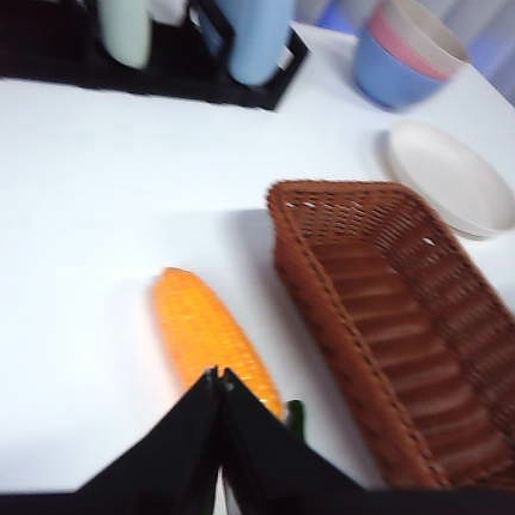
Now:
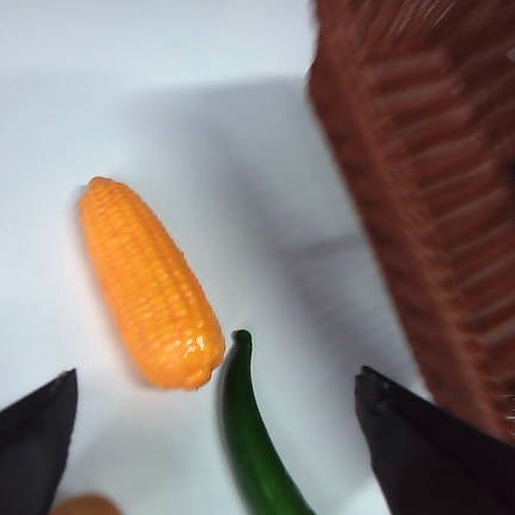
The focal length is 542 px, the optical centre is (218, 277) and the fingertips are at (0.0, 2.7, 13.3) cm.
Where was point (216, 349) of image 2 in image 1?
[276, 409]
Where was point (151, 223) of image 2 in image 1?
[215, 303]
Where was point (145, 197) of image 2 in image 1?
[204, 284]
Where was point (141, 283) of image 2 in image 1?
[209, 352]
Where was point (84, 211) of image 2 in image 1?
[157, 294]
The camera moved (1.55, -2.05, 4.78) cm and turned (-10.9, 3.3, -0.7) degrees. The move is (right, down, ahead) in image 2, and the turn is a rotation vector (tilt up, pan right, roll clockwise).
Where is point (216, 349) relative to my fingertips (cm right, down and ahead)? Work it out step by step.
Same point in image 1: (276, 409)
Lens distortion: small
With the camera's turn undone = (276, 409) rotated by (10.9, -3.3, 0.7) degrees = (242, 304)
Shift in y = 304 - 349 = -45 px
Pixels from centre = 304 - 277 = 27 px
Depth = (focal length * move down - pixels from centre * move ahead) / shift = (542 * (-2.05) - 27 * 4.78) / (-45) = (-1111.1 - 129.06) / (-45) = -1240.16 / (-45) = 27.6 cm
Right of the camera = (x - centre x) * depth / focal length = (216 - 218) * 27.6 / 542 = -0.1 cm
Down from the camera = (y - centre y) * depth / focal length = (349 - 277) * 27.6 / 542 = 3.7 cm
Offset = (right, down, depth) - fingertips = (-0.1, 3.7, 27.6) - (0.0, 2.7, 13.3) = (-0.1, 1.0, 14.3) cm
Would closing now pinch that exact spot? no
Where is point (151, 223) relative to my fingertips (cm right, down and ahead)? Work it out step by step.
Same point in image 1: (215, 303)
Lens distortion: small
With the camera's turn undone = (215, 303) rotated by (10.9, -3.3, 0.7) degrees = (184, 199)
Shift in x = 184 - 151 = 33 px
Pixels from centre = 184 - 218 = -34 px
Depth = (focal length * move right - pixels from centre * move ahead) / shift = (542 * 1.55 - (-34) * 4.78) / 33 = (840.1 - (-162.52)) / 33 = 1002.62 / 33 = 30.4 cm
Right of the camera = (x - centre x) * depth / focal length = (151 - 218) * 30.4 / 542 = -3.8 cm
Down from the camera = (y - centre y) * depth / focal length = (223 - 277) * 30.4 / 542 = -3.0 cm
Offset = (right, down, depth) - fingertips = (-3.8, -3.0, 30.4) - (0.0, 2.7, 13.3) = (-3.8, -5.7, 17.1) cm
Would closing now pinch that exact spot? no
